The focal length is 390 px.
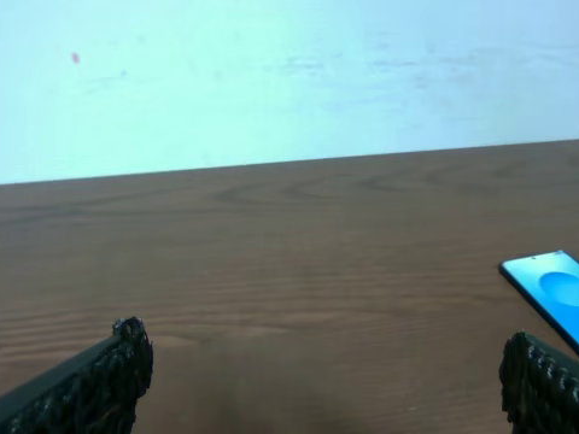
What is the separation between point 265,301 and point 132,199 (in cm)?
28.2

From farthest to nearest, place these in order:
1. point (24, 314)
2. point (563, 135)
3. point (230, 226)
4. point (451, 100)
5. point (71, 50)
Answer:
point (563, 135)
point (451, 100)
point (71, 50)
point (230, 226)
point (24, 314)

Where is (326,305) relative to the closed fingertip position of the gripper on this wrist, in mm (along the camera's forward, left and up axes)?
(249, -25, -44)

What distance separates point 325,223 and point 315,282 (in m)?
0.104

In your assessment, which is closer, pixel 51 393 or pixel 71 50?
pixel 51 393

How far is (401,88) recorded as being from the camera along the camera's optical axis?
1.891 feet

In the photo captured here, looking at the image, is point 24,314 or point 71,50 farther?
point 71,50

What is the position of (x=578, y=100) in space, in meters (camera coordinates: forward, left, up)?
(0.605, -0.481, 0.194)

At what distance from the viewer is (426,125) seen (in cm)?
60.9

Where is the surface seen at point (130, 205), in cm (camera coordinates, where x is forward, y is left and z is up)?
(52.7, 20.3, 1.5)

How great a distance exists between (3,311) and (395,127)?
53.2 cm

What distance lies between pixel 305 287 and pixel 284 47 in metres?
0.345

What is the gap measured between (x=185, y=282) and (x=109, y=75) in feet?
1.070

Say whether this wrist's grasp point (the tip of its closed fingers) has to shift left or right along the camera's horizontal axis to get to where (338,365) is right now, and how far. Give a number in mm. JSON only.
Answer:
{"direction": "right", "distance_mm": 29}

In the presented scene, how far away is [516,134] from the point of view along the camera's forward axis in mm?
628

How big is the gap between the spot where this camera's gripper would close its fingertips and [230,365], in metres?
0.224

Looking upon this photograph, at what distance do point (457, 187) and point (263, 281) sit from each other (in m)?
0.306

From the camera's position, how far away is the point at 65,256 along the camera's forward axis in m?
0.437

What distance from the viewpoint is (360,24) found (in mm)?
530

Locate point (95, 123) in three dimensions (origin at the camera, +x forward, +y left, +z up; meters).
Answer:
(0.572, 0.268, 0.131)

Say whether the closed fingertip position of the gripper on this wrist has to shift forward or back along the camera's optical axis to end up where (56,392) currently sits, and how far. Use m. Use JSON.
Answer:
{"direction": "back", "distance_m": 0.022}

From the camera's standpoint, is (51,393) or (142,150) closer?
(51,393)

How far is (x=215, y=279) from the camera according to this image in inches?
15.22

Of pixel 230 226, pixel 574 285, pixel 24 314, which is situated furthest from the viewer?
pixel 230 226

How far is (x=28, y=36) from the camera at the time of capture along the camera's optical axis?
514 millimetres

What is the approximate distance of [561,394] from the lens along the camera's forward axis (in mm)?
73

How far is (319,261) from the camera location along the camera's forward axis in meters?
0.399
